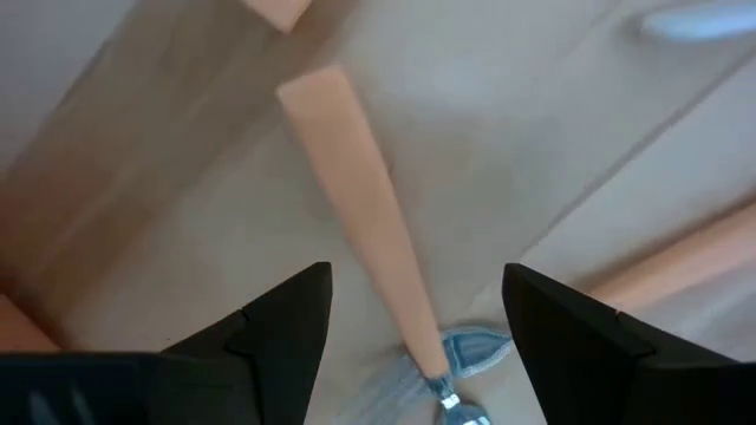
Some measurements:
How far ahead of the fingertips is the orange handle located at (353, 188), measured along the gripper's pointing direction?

16 mm

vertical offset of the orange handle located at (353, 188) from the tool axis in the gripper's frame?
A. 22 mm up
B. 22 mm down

A

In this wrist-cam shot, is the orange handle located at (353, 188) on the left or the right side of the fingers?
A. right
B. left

B

